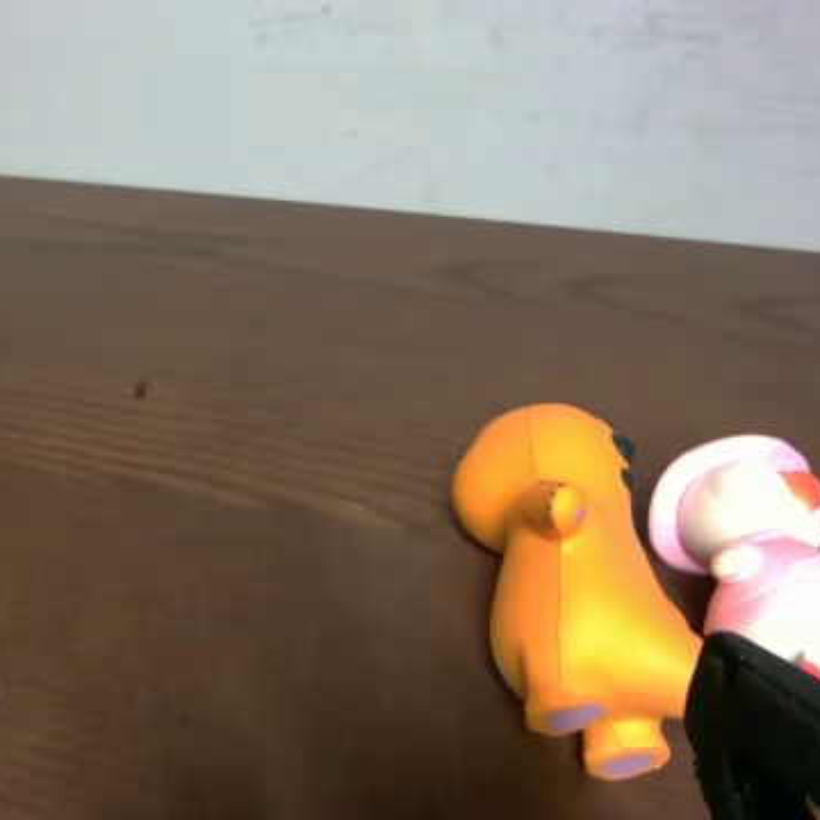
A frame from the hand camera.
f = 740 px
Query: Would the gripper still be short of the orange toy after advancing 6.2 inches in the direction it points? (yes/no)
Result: no
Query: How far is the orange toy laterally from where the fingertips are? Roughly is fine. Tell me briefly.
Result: 3 inches to the right, roughly.
